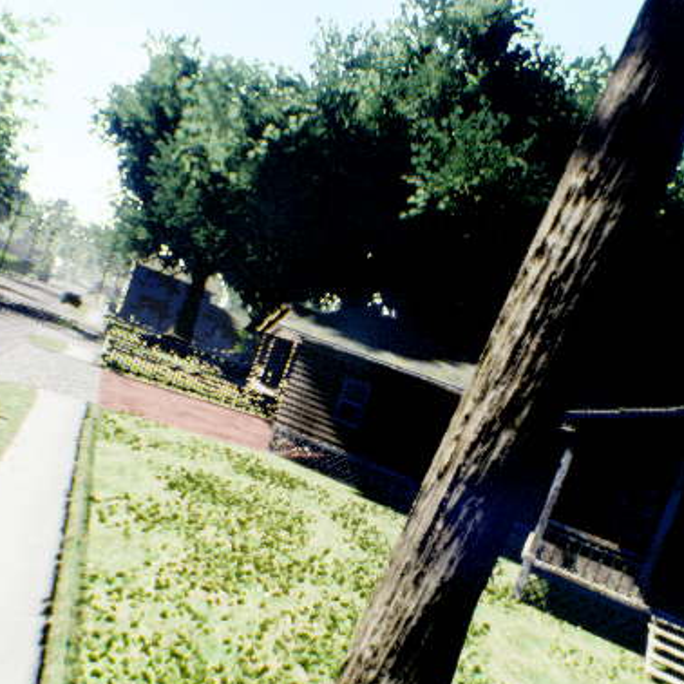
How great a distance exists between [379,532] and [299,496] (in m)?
2.56

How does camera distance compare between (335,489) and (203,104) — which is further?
(203,104)

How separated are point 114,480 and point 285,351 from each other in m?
57.1

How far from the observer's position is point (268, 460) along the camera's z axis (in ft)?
64.6

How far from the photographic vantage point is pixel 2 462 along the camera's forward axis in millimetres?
10663

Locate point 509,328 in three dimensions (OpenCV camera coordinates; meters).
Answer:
(0.77, -0.05, 2.61)

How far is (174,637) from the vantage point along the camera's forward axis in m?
6.67

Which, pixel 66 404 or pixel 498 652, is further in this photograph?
pixel 66 404

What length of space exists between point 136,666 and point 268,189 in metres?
21.3

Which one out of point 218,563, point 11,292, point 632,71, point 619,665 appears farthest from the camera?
point 11,292

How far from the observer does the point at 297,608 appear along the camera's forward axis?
8476 millimetres

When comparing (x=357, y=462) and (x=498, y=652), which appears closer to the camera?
(x=498, y=652)

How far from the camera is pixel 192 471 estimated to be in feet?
48.5

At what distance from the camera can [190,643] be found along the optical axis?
6.53 metres

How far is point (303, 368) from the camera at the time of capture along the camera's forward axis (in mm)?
21445

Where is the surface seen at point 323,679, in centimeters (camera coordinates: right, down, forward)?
(-23, 408, 658)

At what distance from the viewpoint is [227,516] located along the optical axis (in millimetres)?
11658

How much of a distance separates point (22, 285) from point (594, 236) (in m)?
94.4

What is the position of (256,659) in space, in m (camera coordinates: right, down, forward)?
(-1.01, 3.80, 6.60)

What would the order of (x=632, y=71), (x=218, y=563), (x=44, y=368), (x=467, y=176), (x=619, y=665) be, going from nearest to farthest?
(x=632, y=71) < (x=218, y=563) < (x=619, y=665) < (x=467, y=176) < (x=44, y=368)

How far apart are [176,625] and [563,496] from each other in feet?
45.1

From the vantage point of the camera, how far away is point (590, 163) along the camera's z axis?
2594 millimetres

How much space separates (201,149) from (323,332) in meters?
14.6
